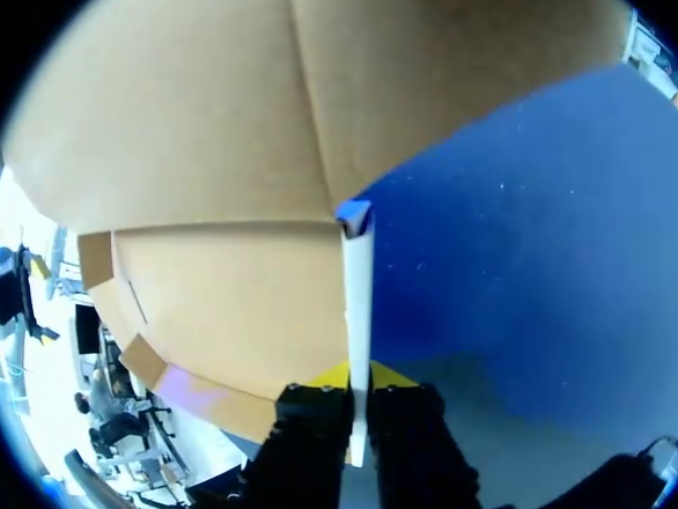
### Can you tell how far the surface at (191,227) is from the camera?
About 10.9 cm

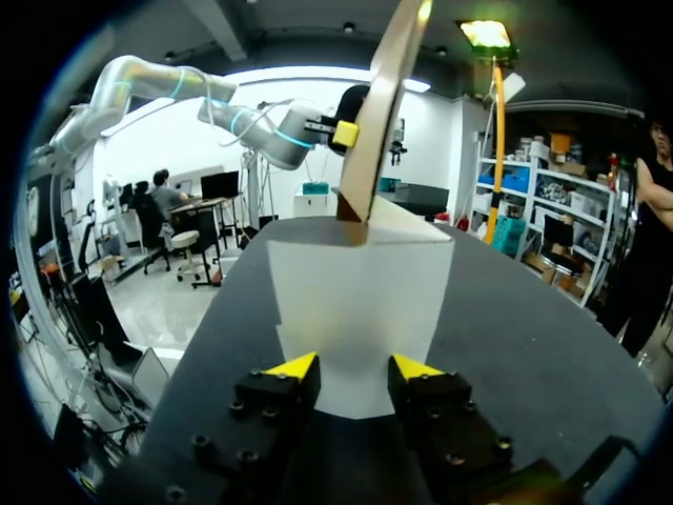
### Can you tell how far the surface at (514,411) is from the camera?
About 12.8 cm

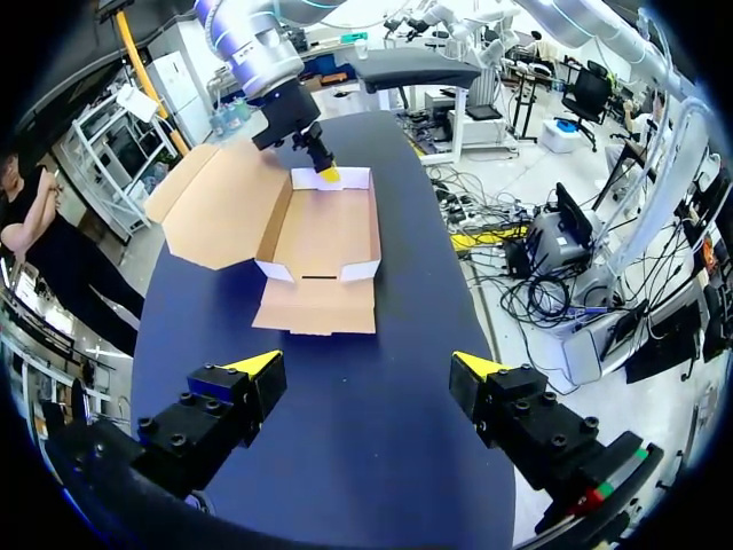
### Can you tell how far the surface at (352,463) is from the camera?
About 21.5 cm

